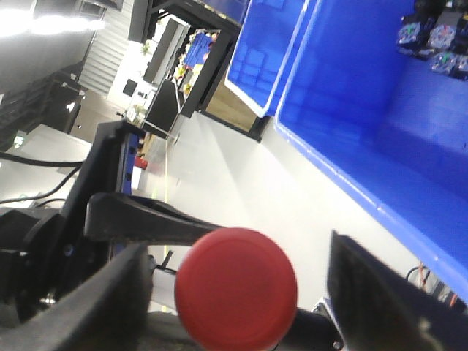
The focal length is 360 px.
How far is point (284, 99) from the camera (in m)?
0.510
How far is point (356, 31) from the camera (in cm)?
49.4
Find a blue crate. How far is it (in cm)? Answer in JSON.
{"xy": [377, 121], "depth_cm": 54.5}
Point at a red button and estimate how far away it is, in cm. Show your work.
Location: (236, 287)
Endpoints: (175, 289), (296, 289)
Size in pixels = 296 - 175 = 121 px
Physical size ≈ 3.7 cm
Depth = focal length * physical size / size in pixels = 360 * 3.7 / 121 = 11.0 cm
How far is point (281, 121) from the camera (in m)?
0.512
